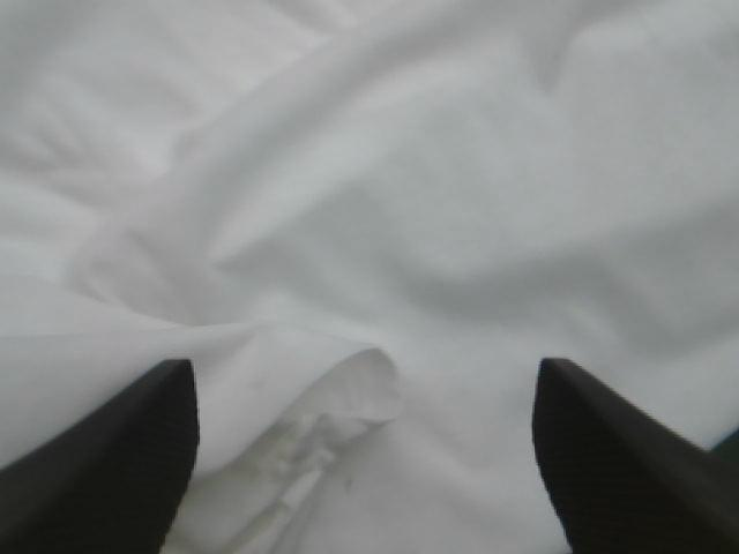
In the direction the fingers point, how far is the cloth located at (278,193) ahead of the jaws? Something like 10.4 centimetres.
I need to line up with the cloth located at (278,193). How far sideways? Best guess: 3.2 centimetres left.
